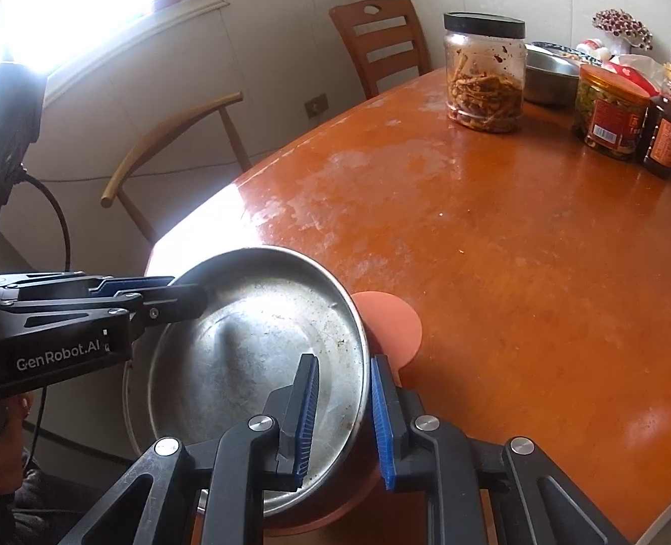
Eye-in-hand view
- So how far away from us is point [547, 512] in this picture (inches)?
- Maybe 1.6 inches.
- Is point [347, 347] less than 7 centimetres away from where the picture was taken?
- no
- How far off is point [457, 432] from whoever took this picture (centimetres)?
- Around 6.9 centimetres.
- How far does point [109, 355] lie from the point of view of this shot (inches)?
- I'd estimate 3.1 inches.
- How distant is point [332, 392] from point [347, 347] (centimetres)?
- Approximately 2.1 centimetres.
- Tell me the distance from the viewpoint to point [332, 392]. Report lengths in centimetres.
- Around 13.3 centimetres.
